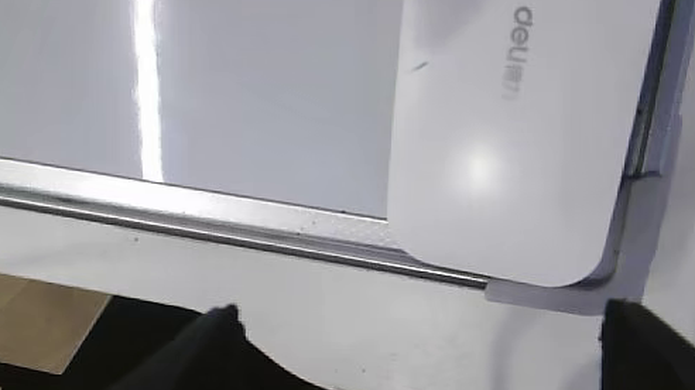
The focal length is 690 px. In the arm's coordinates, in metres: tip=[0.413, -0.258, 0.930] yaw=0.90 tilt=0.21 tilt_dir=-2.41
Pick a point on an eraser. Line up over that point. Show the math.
Eraser: at (536, 74)
Spot straight below the gripper: (469, 192)
Gap right in the image ≈ 0.016 m
Gap up in the image ≈ 0.033 m
Image right, in the arm's axes = (cos(yaw), sin(yaw)) = (cos(0.90), sin(0.90)) = (0.622, 0.783)
Image up, in the arm's axes = (-sin(yaw), cos(yaw)) = (-0.783, 0.622)
Move = gap right · image right + gap up · image up = 0.016 · (0.622, 0.783) + 0.033 · (-0.783, 0.622) = (-0.016, 0.033) m
Target = tip + move = (0.413, -0.258) + (-0.016, 0.033) = (0.397, -0.225) m
Length of the move = √((-0.016)² + 0.033²) = 0.037 m
Lined up before the move (within 0.02 m)? 0.037 ≥ 0.02, so no
